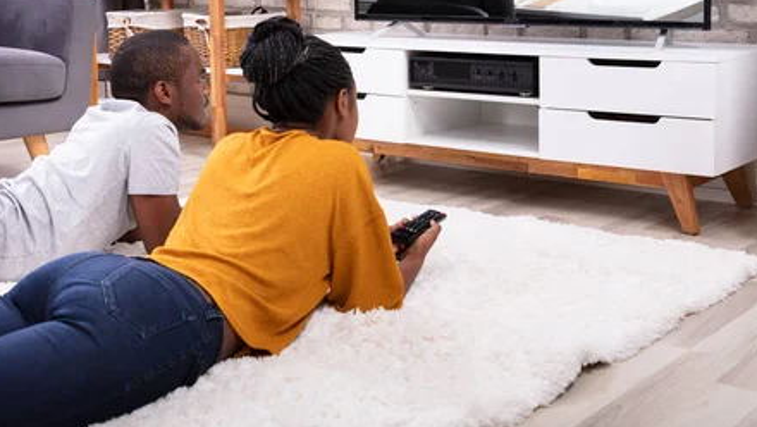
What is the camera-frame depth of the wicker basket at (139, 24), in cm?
430.5
